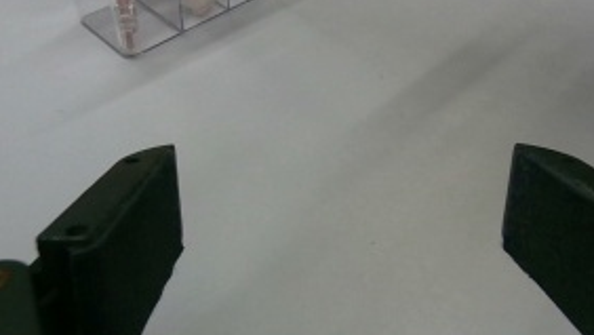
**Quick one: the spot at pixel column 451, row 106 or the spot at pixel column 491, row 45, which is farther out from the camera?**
the spot at pixel column 491, row 45

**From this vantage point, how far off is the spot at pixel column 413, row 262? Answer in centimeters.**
21.7 centimeters

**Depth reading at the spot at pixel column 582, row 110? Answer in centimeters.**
29.9 centimeters

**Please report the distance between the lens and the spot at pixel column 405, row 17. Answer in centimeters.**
34.5 centimeters

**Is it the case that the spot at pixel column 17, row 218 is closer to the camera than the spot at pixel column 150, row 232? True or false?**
false

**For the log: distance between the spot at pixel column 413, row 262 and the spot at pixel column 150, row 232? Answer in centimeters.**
16.1 centimeters

